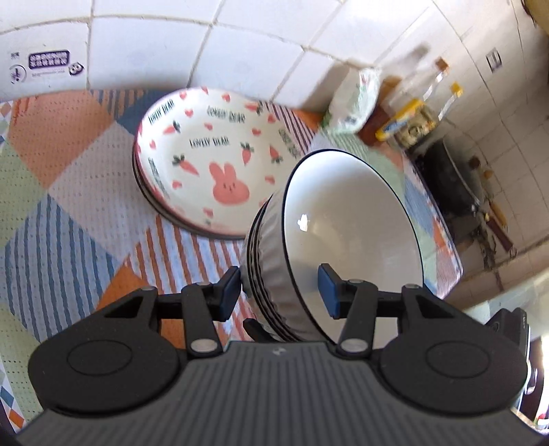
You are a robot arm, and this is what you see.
From the look of it, the packaged bag @ 353,102 is 0.412m from the camera.
Comparing the dark wok @ 452,178 with the patchwork-patterned mat @ 69,191, the nearer to the camera is the patchwork-patterned mat.
Between the packaged bag @ 353,102 and the patchwork-patterned mat @ 69,191, the distance is 0.446m.
The spot at pixel 114,286 has a depth from the camera of 0.196m.
The spot at pixel 143,37 lies at roughly 0.223m from the camera.
